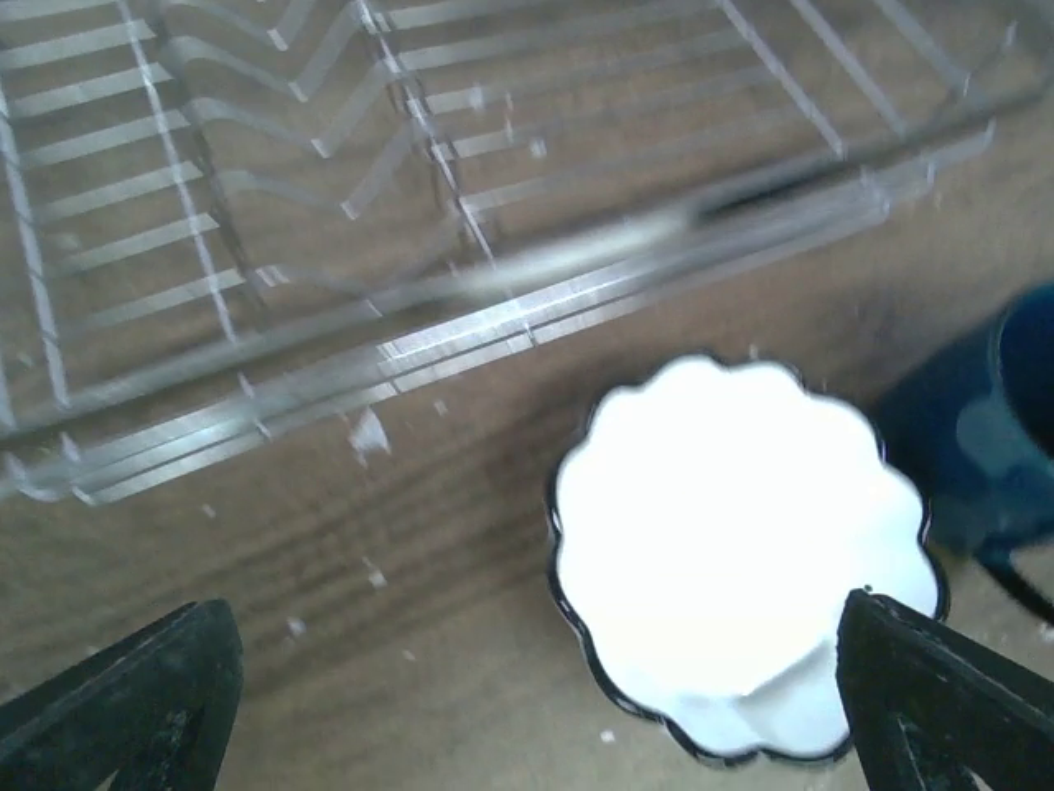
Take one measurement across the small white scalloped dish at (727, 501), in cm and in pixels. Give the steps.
Physical span ≈ 13.1 cm
Edge pixels: (634, 712), (842, 403)
Span in pixels = sqrt((842 - 634)^2 + (712 - 403)^2) = 372 px
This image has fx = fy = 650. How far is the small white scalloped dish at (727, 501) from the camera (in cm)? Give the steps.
Depth = focal length * physical span / span in pixels = 650 * 13.1 / 372 = 22.9 cm
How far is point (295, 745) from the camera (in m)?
0.22
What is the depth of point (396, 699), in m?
0.23
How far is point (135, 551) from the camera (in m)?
0.24
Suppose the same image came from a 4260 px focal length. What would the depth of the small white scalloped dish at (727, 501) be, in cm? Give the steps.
Depth = focal length * physical span / span in pixels = 4260 * 13.1 / 372 = 150.0 cm
